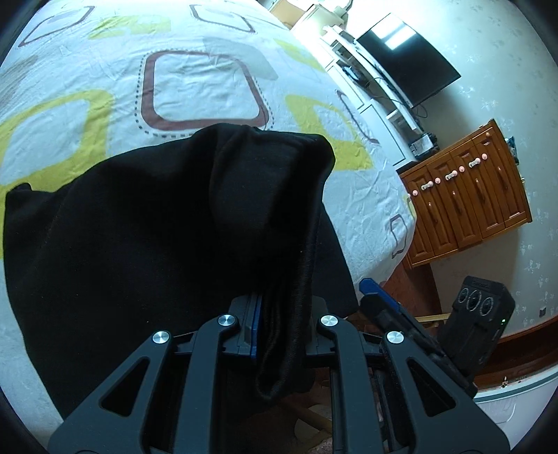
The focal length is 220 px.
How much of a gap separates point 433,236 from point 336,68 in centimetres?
145.3

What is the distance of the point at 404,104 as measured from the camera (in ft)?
3.762

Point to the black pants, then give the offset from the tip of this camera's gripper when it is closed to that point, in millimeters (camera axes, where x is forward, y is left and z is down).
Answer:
[150, 244], offset (9, 95, -21)

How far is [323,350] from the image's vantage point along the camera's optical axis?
66mm

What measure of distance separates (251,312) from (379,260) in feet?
1.136

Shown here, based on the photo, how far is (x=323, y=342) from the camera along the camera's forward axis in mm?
71

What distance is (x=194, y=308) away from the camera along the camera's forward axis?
0.141 m

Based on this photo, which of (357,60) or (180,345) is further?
(357,60)

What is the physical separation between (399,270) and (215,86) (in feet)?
5.104

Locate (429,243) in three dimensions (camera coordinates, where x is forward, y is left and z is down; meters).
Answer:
(1.199, -1.025, 0.119)

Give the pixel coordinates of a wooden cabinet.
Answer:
(471,196)

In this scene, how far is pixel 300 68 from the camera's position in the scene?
50.5 centimetres

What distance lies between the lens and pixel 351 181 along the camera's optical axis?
392 mm

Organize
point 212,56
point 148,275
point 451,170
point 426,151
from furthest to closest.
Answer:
point 426,151 > point 451,170 > point 212,56 > point 148,275

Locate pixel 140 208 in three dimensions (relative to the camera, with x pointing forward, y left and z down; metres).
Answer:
(0.142, 0.107, -0.014)

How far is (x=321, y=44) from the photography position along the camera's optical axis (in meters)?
1.347

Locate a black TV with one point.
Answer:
(408,59)

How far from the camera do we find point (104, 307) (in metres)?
0.106

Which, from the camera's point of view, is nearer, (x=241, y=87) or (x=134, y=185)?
(x=134, y=185)

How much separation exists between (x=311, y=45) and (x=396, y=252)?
1.948m
